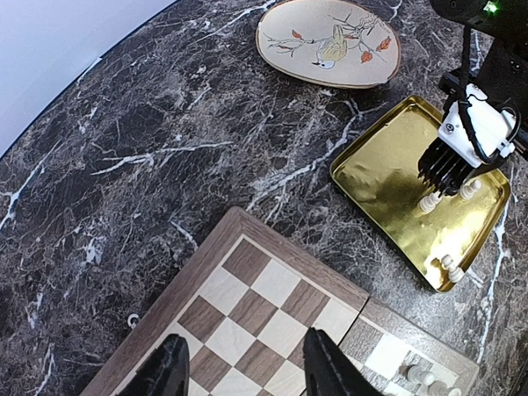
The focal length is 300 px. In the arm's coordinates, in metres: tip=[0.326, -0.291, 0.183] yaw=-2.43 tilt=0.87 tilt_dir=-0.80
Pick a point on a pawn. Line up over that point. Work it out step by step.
Pawn: at (417, 376)
Spot straight below the gripper: (258, 332)
Offset right in the image ≈ 0.129 m
Offset up in the image ≈ -0.051 m
Image right, in the arm's axes = (cos(yaw), sin(yaw)) = (cos(-2.43), sin(-2.43)) = (-0.757, -0.653)
Image up, in the arm's axes = (-sin(yaw), cos(yaw)) = (0.653, -0.757)
Move = offset right × image right + offset up × image up = 0.129 × (-0.757, -0.653) + (-0.051) × (0.653, -0.757) = (-0.131, -0.046) m
Target = tip + move = (0.326, -0.291) + (-0.131, -0.046) = (0.195, -0.337) m
Length of the move = √((-0.131)² + (-0.046)²) = 0.139 m
Lined up before the move (within 0.02 m)? 0.139 ≥ 0.02, so no
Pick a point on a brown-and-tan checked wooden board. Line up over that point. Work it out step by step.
Brown-and-tan checked wooden board: at (243, 303)
Spot straight below the gripper: (258, 332)
Offset right in the image ≈ -0.012 m
Offset up in the image ≈ 0.025 m
Image right, in the arm's axes = (cos(yaw), sin(yaw)) = (cos(-2.43), sin(-2.43)) = (-0.757, -0.653)
Image up, in the arm's axes = (-sin(yaw), cos(yaw)) = (0.653, -0.757)
Move = offset right × image right + offset up × image up = -0.012 × (-0.757, -0.653) + 0.025 × (0.653, -0.757) = (0.025, -0.011) m
Target = tip + move = (0.326, -0.291) + (0.025, -0.011) = (0.351, -0.302) m
Length of the move = √(0.025² + (-0.011)²) = 0.027 m
Lined up before the move (within 0.02 m)? 0.027 ≥ 0.02, so no
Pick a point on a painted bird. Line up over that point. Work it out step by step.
Painted bird: at (333, 49)
Spot straight below the gripper: (258, 332)
Offset right in the image ≈ 0.111 m
Offset up in the image ≈ 0.327 m
Image right, in the arm's axes = (cos(yaw), sin(yaw)) = (cos(-2.43), sin(-2.43)) = (-0.757, -0.653)
Image up, in the arm's axes = (-sin(yaw), cos(yaw)) = (0.653, -0.757)
Move = offset right × image right + offset up × image up = 0.111 × (-0.757, -0.653) + 0.327 × (0.653, -0.757) = (0.130, -0.320) m
Target = tip + move = (0.326, -0.291) + (0.130, -0.320) = (0.456, -0.611) m
Length of the move = √(0.130² + (-0.320)²) = 0.345 m
Lined up before the move (within 0.02 m)? 0.345 ≥ 0.02, so no
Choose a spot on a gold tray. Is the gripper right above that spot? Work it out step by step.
Gold tray: at (376, 171)
Spot straight below the gripper: (258, 332)
Offset right in the image ≈ 0.127 m
Offset up in the image ≈ 0.148 m
Image right, in the arm's axes = (cos(yaw), sin(yaw)) = (cos(-2.43), sin(-2.43)) = (-0.757, -0.653)
Image up, in the arm's axes = (-sin(yaw), cos(yaw)) = (0.653, -0.757)
Move = offset right × image right + offset up × image up = 0.127 × (-0.757, -0.653) + 0.148 × (0.653, -0.757) = (0.001, -0.195) m
Target = tip + move = (0.326, -0.291) + (0.001, -0.195) = (0.327, -0.486) m
Length of the move = √(0.001² + (-0.195)²) = 0.195 m
Lined up (within 0.02 m)? 0.195 ≥ 0.02, so no
